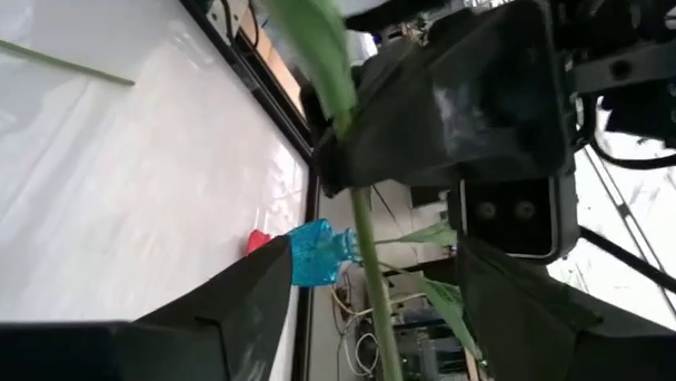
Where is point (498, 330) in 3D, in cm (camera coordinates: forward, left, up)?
(8.0, -3.6, -3.1)

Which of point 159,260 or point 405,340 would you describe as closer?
point 159,260

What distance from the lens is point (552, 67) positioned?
0.384ft

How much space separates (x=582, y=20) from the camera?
124 millimetres

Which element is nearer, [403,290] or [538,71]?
[538,71]

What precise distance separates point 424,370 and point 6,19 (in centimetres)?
293.3

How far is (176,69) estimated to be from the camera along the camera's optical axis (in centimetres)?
43.1

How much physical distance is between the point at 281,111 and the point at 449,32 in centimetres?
54.3

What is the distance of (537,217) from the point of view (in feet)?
0.53

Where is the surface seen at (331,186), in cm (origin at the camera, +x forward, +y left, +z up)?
(10.8, 0.2, 0.1)

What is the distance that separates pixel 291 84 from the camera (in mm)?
730

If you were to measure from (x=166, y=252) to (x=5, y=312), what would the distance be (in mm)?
135

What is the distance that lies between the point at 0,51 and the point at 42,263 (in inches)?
6.13

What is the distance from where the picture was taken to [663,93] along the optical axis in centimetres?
12.3

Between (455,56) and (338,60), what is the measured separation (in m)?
0.04

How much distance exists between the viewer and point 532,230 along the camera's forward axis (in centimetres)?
16.4

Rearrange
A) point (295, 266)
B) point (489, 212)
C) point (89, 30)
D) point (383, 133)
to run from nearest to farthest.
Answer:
point (383, 133), point (489, 212), point (89, 30), point (295, 266)

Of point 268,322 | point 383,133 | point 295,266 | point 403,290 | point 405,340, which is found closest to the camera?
point 268,322

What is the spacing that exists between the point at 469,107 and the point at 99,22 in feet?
1.24

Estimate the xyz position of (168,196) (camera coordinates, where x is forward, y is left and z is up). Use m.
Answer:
(0.373, 0.175, -0.006)

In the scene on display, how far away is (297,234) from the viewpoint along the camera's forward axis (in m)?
0.51

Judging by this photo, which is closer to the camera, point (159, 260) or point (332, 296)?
point (159, 260)

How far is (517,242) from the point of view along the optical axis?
0.17m
